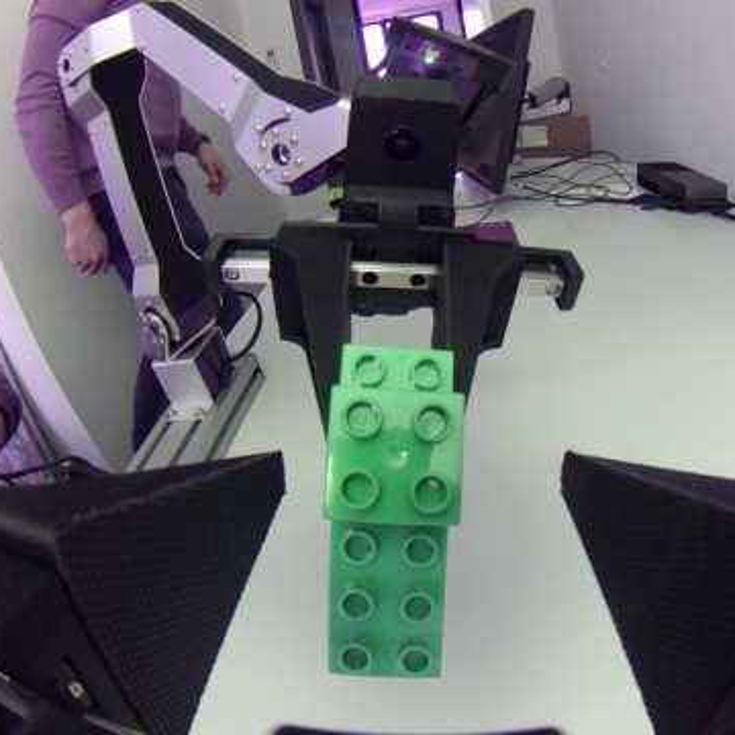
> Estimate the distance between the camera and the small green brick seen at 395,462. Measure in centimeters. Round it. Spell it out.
eleven centimetres
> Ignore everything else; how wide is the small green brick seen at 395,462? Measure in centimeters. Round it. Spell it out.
three centimetres
